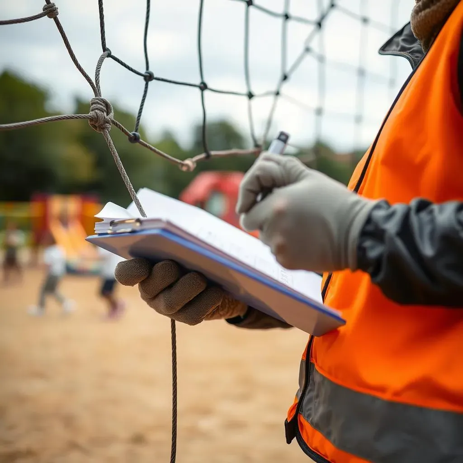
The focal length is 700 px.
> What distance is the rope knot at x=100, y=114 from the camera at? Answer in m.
0.851 m
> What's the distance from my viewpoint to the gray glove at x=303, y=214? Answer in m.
0.633 m
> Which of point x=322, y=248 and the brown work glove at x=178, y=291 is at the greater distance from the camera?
The brown work glove at x=178, y=291
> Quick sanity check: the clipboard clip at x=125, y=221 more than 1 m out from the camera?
Nope
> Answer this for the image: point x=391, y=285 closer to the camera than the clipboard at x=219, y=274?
Yep
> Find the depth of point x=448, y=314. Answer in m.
0.660 m
